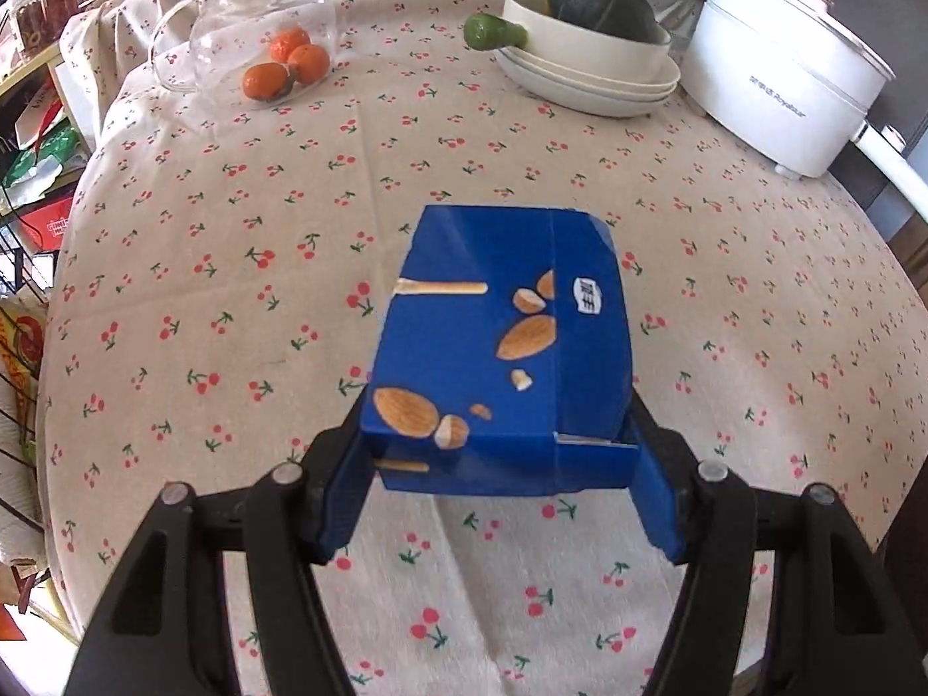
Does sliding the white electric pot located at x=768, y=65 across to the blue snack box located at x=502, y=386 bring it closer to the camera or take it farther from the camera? closer
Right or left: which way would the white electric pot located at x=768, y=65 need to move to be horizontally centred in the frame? left
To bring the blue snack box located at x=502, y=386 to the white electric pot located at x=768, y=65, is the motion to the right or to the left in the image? right
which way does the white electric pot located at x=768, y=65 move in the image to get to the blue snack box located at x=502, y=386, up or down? down
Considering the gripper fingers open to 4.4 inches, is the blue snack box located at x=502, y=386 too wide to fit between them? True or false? False
